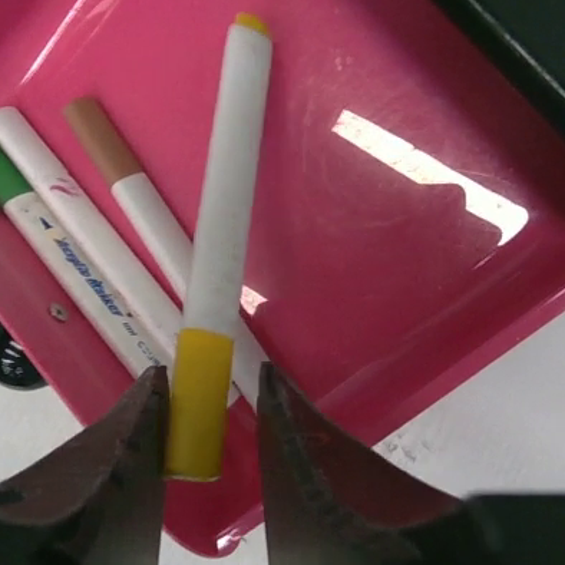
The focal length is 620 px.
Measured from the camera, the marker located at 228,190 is 15.2 cm away.
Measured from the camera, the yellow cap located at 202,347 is 13.7 cm away.
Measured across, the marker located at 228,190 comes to 1.2 cm.
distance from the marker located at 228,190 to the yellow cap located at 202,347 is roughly 4.1 cm
